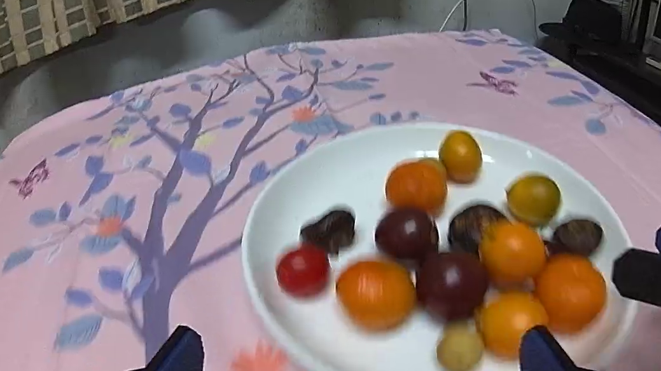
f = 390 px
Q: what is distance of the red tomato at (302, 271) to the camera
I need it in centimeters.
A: I'd say 22.2 cm.
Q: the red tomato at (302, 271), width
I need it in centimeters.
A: Best guess: 3.3 cm.
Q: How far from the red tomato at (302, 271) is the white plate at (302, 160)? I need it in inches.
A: 4.3 in
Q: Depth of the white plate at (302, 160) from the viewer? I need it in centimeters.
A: Roughly 29.9 cm from the viewpoint.
